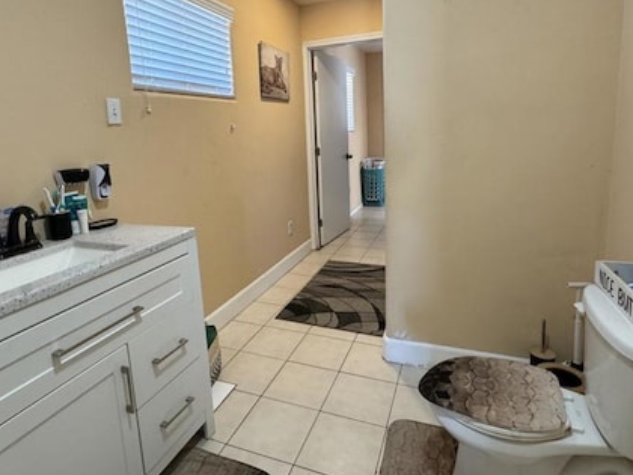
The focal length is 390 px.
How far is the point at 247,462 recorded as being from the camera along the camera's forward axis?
5.28 ft

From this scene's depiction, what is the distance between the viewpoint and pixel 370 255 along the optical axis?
3869mm

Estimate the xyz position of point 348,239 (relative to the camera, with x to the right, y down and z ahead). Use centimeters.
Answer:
(36, -2, 442)

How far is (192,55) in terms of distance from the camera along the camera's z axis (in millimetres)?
2092

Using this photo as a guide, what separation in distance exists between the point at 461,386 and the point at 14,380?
47.8 inches

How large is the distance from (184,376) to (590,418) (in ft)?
4.33

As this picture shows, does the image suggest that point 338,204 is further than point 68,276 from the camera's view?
Yes

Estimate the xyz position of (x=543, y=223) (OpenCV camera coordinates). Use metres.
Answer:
(1.00, -0.07, 1.76)

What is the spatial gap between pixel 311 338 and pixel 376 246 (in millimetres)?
1900

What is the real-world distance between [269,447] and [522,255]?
136cm

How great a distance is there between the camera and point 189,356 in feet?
5.04

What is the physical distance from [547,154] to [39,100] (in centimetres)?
203

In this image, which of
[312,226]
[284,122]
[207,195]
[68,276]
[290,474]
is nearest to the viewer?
[68,276]

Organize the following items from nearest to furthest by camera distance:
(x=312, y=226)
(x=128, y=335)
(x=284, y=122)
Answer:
(x=128, y=335) < (x=284, y=122) < (x=312, y=226)

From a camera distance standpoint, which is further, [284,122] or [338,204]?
[338,204]

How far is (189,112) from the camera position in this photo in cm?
211

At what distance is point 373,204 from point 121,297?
5.08 metres

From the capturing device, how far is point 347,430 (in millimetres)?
1753

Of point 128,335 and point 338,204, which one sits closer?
point 128,335

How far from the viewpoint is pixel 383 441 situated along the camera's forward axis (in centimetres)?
169

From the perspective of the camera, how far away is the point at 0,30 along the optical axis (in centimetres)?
122

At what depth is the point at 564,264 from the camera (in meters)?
1.78

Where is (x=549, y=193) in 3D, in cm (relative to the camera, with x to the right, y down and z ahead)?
(101, -20, 171)
